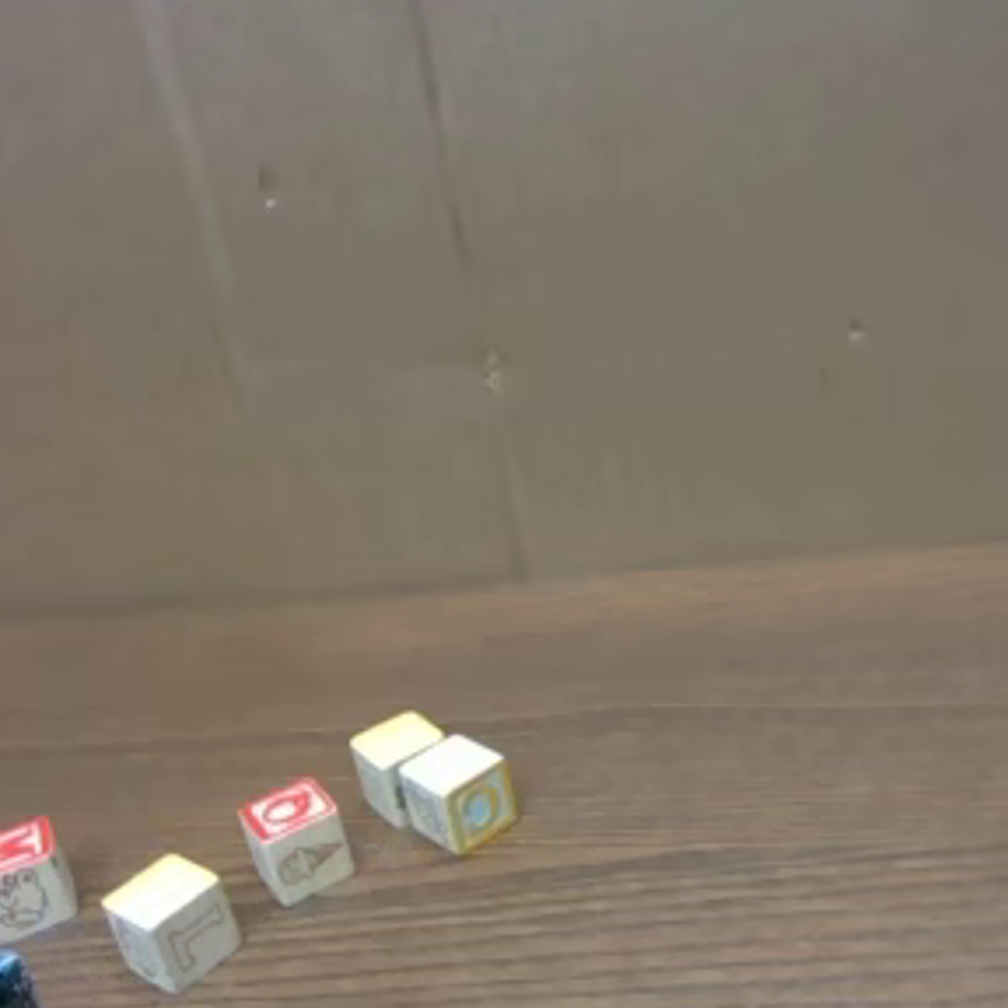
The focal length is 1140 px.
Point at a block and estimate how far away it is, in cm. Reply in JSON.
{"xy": [169, 918], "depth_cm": 37.6}
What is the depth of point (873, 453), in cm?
58.9
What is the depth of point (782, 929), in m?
0.364
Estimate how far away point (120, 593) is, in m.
0.722
